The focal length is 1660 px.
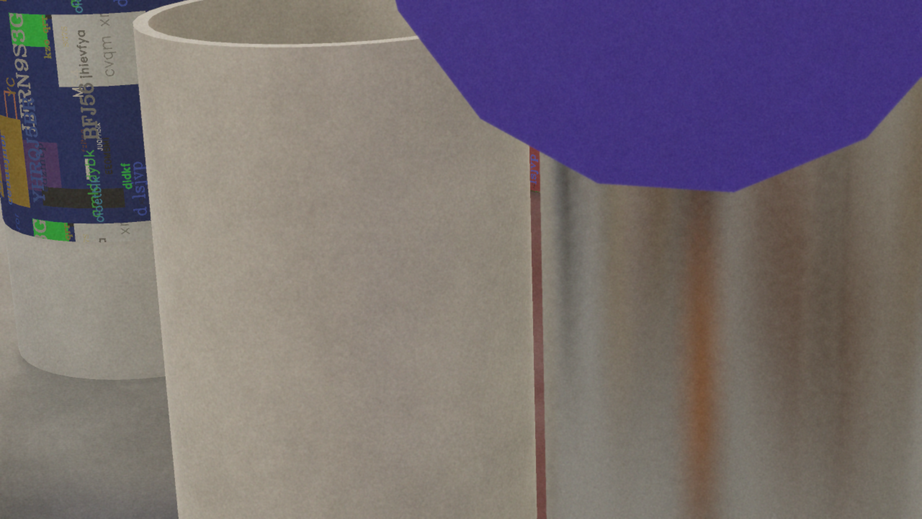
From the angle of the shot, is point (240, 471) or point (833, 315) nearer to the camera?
point (833, 315)

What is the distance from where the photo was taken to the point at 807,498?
0.621 ft

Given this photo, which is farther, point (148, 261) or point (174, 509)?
point (148, 261)

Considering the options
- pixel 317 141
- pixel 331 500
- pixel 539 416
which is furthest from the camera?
pixel 539 416

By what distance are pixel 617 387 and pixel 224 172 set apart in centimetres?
14.2

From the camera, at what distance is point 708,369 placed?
0.185 meters

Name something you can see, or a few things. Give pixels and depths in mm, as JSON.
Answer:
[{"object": "mug", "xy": [334, 268], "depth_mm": 316}]

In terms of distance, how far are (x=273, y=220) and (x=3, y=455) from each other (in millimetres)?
140

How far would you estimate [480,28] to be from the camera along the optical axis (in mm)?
173

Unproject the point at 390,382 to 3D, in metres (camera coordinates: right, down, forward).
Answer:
(-0.014, 0.024, 0.325)

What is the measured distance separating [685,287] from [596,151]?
0.071 feet

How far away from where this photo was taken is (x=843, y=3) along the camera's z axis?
15.7 cm

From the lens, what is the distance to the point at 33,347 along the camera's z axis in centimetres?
47.3

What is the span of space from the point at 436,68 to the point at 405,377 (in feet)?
0.200

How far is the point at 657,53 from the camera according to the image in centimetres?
16.6

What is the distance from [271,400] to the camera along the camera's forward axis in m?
0.327

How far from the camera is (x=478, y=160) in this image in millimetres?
323

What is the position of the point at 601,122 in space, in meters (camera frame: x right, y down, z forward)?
(0.014, -0.014, 0.170)
